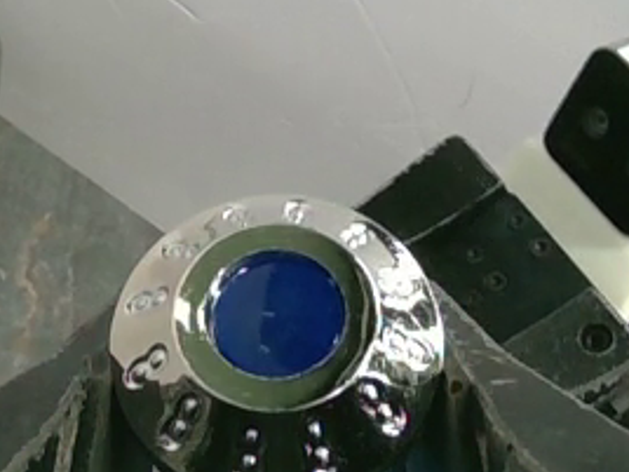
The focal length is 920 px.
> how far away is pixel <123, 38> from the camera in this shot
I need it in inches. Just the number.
32.0
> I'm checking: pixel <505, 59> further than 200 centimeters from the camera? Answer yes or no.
no
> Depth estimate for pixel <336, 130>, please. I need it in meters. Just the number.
0.810
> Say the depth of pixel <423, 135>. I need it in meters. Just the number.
0.799
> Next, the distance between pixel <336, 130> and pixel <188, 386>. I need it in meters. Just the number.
0.718
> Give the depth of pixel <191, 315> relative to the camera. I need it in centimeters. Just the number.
11.1
